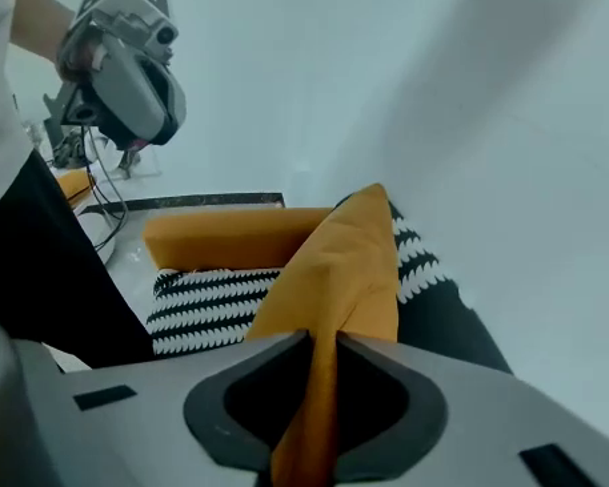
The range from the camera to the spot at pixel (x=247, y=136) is 110cm.
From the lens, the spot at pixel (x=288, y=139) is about 114cm away.
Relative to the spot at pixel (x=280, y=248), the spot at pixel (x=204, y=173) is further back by 62cm.
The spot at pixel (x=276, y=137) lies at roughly 114cm from the camera.
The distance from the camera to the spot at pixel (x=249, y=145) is 116cm.
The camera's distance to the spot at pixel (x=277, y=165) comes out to 128cm.
